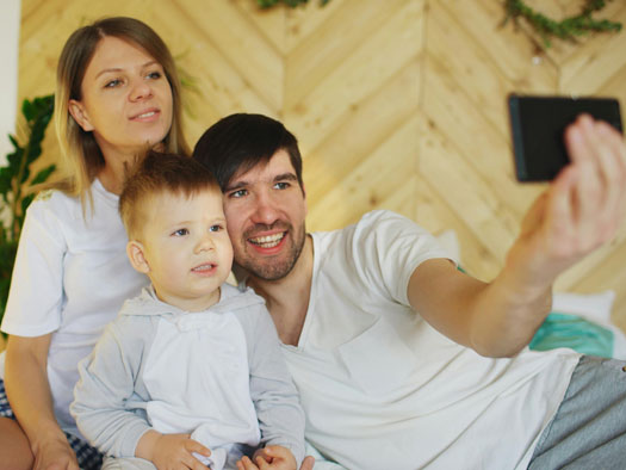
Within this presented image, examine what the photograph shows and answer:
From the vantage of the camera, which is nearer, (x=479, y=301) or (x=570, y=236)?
(x=570, y=236)

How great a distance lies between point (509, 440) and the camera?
1186mm

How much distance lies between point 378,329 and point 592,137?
2.39 ft

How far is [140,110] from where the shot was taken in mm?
1456

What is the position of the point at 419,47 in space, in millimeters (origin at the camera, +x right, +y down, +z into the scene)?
(485, -862, 2681)

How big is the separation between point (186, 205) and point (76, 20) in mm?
1764

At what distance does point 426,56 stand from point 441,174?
55 centimetres

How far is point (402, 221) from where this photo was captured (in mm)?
1310

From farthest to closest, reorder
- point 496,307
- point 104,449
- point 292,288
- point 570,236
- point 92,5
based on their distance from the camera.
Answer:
1. point 92,5
2. point 292,288
3. point 104,449
4. point 496,307
5. point 570,236

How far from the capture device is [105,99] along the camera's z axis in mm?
1465

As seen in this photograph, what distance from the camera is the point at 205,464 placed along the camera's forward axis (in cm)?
104

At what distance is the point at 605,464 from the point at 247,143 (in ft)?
3.13

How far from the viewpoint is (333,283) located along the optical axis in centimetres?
134

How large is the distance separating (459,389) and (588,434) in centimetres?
25

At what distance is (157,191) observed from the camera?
111 centimetres

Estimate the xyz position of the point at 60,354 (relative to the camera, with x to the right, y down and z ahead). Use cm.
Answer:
(-63, 30, 142)

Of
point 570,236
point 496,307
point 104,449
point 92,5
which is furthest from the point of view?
point 92,5

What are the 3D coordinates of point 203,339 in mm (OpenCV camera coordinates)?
(-215, 204, 1122)

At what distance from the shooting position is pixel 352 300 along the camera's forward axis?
1.30m

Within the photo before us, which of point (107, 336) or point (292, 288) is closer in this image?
point (107, 336)

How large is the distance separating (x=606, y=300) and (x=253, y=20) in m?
2.00

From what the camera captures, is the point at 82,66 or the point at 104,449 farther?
the point at 82,66

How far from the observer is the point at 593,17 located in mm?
2775
